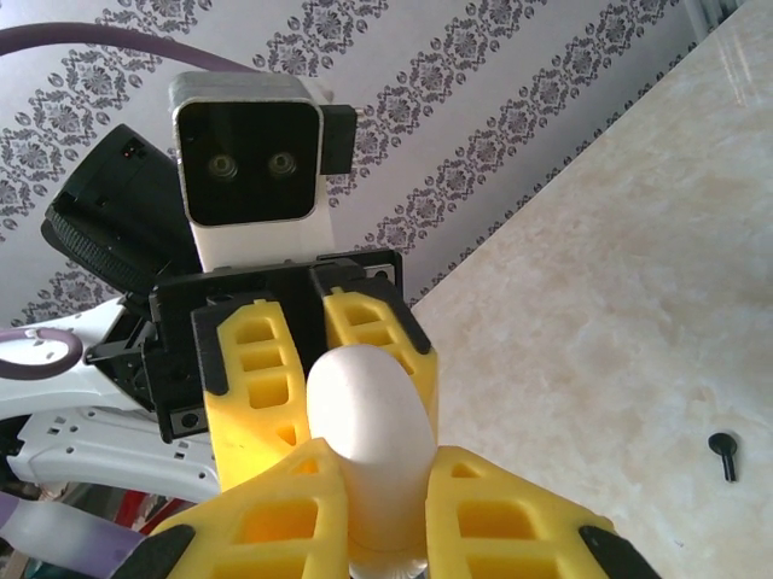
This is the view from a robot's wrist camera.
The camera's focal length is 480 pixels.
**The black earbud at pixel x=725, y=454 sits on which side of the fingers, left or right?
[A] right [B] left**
[A] right

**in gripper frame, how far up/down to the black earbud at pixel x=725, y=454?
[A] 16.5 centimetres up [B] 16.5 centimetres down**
[B] 16.5 centimetres down

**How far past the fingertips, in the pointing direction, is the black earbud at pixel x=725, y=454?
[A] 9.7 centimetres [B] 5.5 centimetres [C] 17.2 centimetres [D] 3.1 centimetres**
[C] 17.2 centimetres

